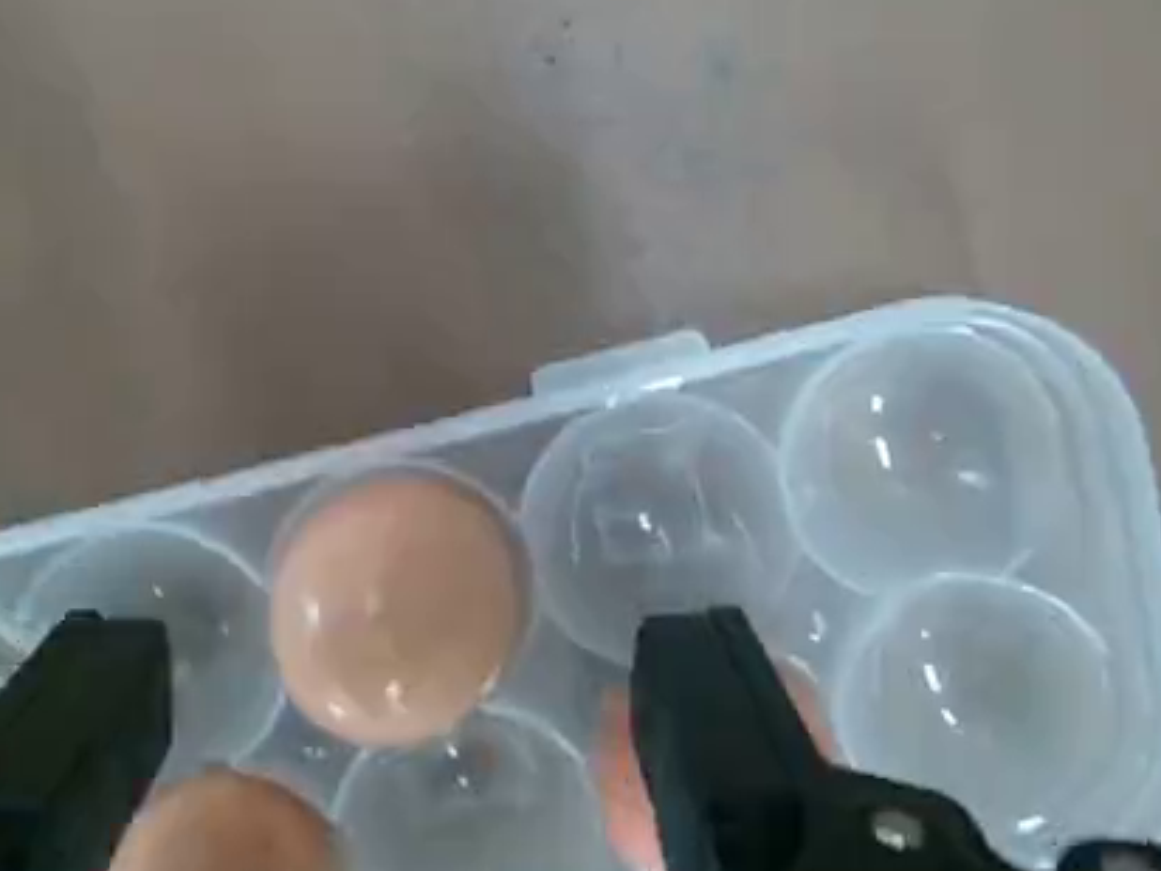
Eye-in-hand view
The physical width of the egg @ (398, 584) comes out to 4 cm.
